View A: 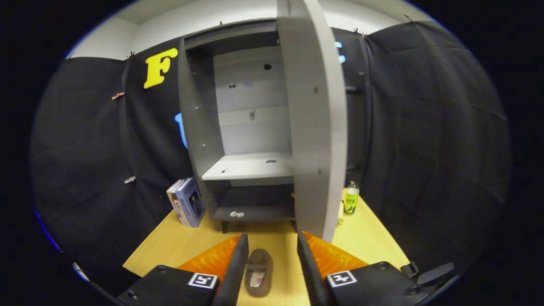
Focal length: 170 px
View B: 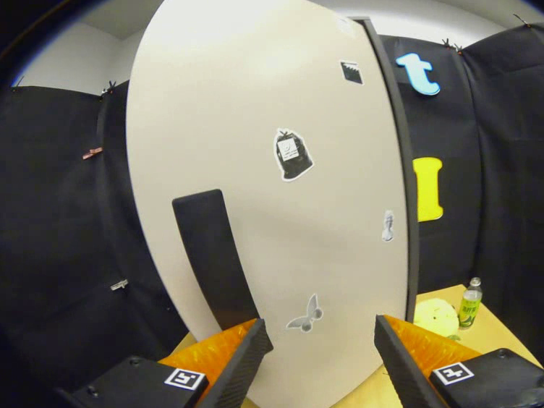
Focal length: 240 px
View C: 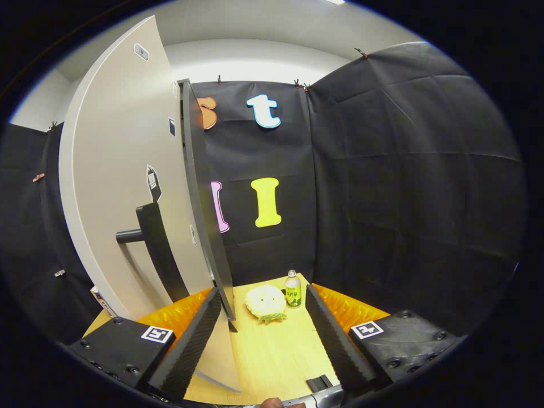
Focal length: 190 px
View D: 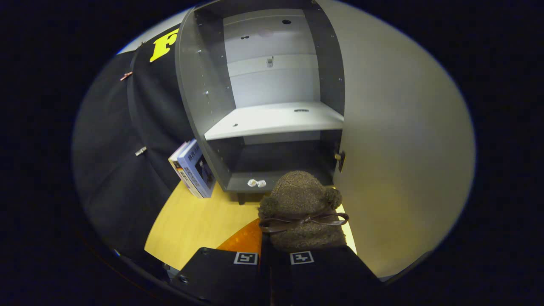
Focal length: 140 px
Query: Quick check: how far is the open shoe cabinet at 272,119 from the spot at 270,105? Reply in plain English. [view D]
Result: ~17.8 centimeters
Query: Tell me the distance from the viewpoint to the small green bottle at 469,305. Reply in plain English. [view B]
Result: Estimated at 43.2 centimeters.
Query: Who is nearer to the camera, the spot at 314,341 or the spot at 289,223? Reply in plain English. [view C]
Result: The spot at 314,341 is closest.
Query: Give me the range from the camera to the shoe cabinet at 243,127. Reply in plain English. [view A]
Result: Its depth is about 75.8 centimeters.
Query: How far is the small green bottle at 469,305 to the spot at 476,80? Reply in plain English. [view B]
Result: That's roughly 111.9 centimeters.
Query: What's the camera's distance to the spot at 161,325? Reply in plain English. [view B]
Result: Somewhere near 79.1 centimeters.
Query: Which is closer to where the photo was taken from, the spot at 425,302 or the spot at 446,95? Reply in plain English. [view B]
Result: It's the spot at 425,302.
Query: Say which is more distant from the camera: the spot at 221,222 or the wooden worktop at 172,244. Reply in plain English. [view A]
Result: I think the spot at 221,222.
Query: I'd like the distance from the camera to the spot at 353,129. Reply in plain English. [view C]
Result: Its depth is about 78.1 centimeters.
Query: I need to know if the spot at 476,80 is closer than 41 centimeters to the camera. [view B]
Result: no
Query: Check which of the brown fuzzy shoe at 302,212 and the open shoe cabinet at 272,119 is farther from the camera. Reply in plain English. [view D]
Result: That's the open shoe cabinet.
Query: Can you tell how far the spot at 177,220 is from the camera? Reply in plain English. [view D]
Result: 41.0 centimeters, roughly.
